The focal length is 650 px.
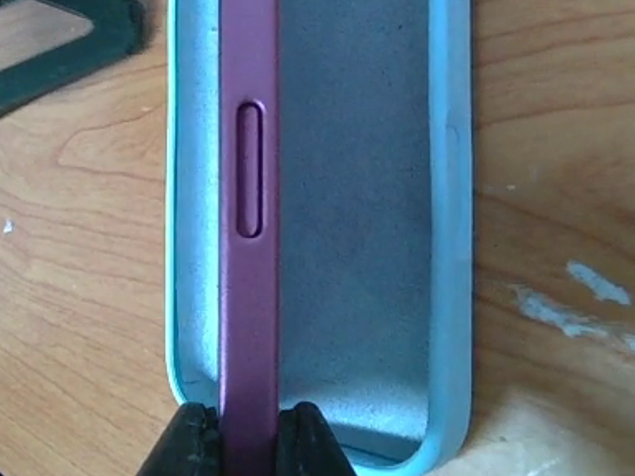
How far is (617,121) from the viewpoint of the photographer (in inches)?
4.13

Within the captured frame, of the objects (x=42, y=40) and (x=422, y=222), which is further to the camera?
(x=42, y=40)

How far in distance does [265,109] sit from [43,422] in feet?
0.602

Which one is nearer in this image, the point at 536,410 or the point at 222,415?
the point at 222,415

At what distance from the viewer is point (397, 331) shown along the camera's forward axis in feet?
0.412

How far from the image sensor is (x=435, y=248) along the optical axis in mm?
115

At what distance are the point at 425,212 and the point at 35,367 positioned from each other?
0.167 meters

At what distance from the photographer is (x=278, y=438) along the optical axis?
0.086m

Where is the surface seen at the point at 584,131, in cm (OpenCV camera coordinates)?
(4.2, -1.7, 10.8)

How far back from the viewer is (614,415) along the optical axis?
106mm

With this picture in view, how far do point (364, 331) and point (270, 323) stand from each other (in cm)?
4.8

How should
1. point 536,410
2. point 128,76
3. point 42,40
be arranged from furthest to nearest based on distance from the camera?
point 42,40
point 128,76
point 536,410

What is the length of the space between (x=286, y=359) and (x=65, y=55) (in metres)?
0.104

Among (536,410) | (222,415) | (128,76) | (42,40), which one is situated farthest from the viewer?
(42,40)

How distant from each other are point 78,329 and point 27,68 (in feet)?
0.280

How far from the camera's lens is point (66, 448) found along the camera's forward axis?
0.212 meters

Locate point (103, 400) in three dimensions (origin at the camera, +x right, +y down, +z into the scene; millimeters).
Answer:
(-67, 51, 197)

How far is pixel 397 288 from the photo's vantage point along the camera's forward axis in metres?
0.126

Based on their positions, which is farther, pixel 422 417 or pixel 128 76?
pixel 128 76

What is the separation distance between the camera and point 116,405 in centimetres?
19.3

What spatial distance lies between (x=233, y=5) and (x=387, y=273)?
0.062m

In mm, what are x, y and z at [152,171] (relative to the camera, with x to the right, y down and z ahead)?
(-47, -19, 180)

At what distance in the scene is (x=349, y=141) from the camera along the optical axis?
0.133m
